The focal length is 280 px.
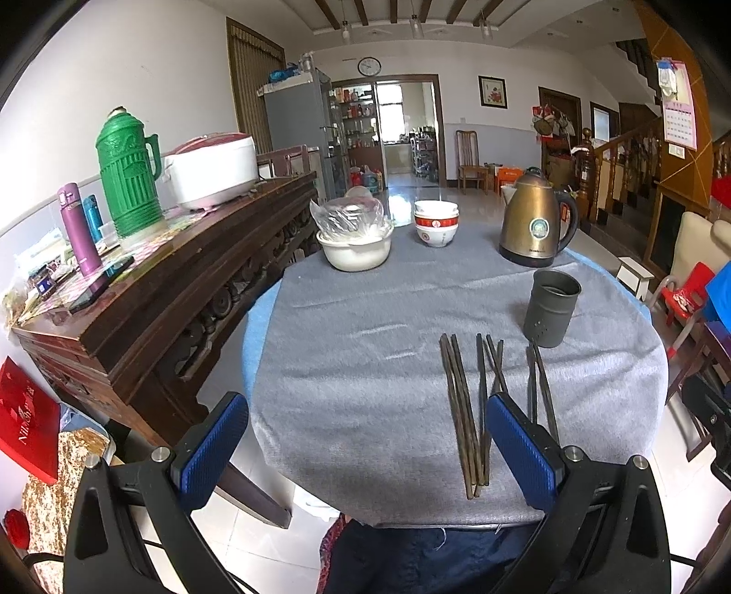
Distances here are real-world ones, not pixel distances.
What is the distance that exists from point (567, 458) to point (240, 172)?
0.743 metres

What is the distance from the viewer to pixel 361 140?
4.000m

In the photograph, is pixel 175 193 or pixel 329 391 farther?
pixel 175 193

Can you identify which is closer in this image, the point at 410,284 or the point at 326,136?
the point at 410,284

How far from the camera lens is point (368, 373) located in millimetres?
385

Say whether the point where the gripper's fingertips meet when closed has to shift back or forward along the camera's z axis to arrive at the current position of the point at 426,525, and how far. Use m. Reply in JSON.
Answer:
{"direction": "forward", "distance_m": 0.071}

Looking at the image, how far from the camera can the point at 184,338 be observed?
1.239 ft

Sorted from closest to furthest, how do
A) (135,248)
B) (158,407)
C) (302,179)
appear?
1. (158,407)
2. (135,248)
3. (302,179)

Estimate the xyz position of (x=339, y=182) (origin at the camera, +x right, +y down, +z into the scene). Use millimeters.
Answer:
(-309, -1603, 3164)

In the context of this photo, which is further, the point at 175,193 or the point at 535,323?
the point at 175,193

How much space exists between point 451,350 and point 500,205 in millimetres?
3634

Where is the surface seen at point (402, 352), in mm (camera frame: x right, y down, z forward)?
(56, 57, 413)

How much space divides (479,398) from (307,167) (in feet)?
5.381

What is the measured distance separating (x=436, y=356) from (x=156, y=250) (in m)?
0.490

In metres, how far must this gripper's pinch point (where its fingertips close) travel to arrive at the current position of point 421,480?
0.185

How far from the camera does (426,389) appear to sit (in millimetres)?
348

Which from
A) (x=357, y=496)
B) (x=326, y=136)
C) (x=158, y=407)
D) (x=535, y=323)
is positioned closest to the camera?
(x=357, y=496)

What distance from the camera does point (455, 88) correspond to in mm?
3267

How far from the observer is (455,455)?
0.264m

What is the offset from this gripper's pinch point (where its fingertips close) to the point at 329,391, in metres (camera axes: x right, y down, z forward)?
(-0.047, 0.069, 0.232)

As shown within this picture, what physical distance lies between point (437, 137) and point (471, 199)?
1365mm

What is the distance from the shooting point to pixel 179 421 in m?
0.344

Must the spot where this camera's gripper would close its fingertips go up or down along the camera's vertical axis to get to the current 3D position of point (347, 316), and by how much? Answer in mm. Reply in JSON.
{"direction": "up", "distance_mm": 30}

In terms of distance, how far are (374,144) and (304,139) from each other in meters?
1.971

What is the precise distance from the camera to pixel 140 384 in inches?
10.70

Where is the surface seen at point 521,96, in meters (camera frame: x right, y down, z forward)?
(2.625, -3.656, 3.084)

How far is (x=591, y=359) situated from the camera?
32.3cm
